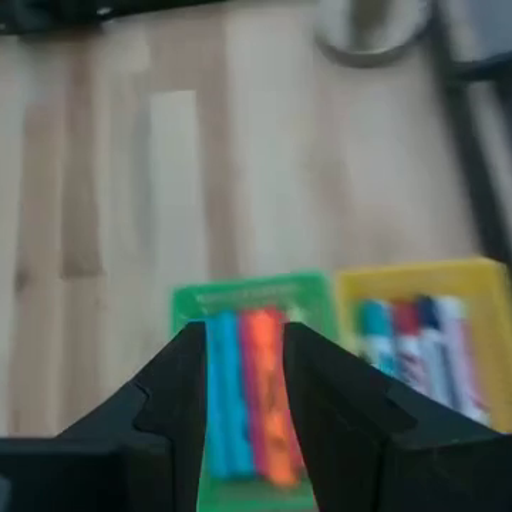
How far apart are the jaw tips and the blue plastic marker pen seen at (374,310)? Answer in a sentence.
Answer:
The gap is 26.2 centimeters.
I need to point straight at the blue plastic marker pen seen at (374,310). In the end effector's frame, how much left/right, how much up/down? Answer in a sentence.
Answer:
Go 11.8 centimeters to the right and 10.1 centimeters down.
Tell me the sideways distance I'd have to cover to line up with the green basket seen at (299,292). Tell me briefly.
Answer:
About 6.3 centimeters to the right, I think.
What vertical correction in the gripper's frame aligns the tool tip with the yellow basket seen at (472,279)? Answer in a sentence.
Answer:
The TCP, moving up or down in the end effector's frame to center on the yellow basket seen at (472,279), needs to go 7.4 centimeters down.
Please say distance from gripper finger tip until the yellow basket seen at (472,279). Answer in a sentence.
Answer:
Distance is 28.6 centimeters.
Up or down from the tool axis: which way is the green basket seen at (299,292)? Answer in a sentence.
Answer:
For pointing at the green basket seen at (299,292), the required vertical shift in the tool frame is down.
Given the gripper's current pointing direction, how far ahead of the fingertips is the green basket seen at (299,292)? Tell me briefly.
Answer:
Estimated 22.2 centimeters.
